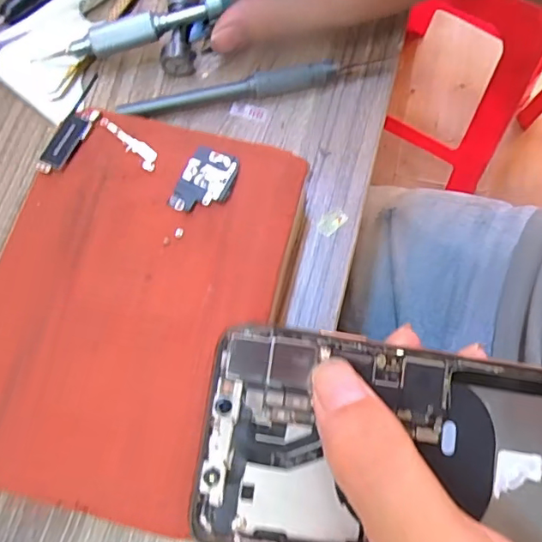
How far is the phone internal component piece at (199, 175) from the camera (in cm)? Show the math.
Opposite edges: (214, 150), (186, 212)
Physical span parallel to the image plane ≈ 2.9 cm
Span in pixels = √((214 - 186)² + (212 - 150)²) = 68 px
Focal length ≈ 530 px
Distance from the camera = focal length · physical span / span in pixels = 530 · 2.9 / 68 = 22.6 cm
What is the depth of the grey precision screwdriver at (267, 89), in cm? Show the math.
Opposite edges: (116, 109), (389, 60)
Physical span parallel to the image plane ≈ 14.9 cm
Span in pixels = √((389 - 116)² + (109 - 60)²) = 277 px
Distance from the camera = focal length · physical span / span in pixels = 530 · 14.9 / 277 = 28.5 cm
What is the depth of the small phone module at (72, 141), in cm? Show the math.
Opposite edges: (90, 110), (43, 173)
Physical span parallel to the image plane ≈ 3.5 cm
Span in pixels = √((90 - 43)² + (173 - 110)²) = 79 px
Distance from the camera = focal length · physical span / span in pixels = 530 · 3.5 / 79 = 23.5 cm
